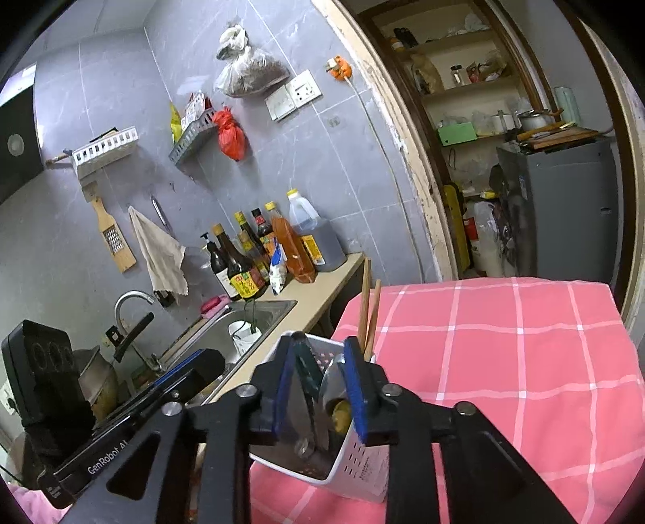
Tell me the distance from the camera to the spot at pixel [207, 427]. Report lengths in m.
0.063 meters or so.
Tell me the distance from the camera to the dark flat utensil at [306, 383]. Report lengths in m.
0.174 meters or so.
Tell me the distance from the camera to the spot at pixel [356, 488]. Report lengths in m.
0.137 meters or so.
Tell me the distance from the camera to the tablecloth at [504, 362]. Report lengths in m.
0.229 meters or so.
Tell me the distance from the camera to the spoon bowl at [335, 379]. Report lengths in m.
0.172 meters or so.
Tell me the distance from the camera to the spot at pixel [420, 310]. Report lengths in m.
0.366 meters or so.
